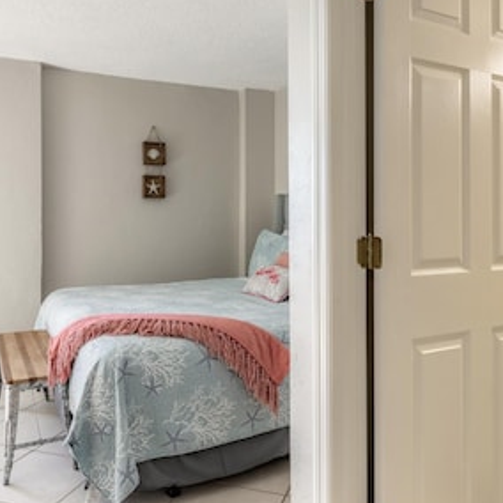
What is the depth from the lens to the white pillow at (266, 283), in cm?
356.5
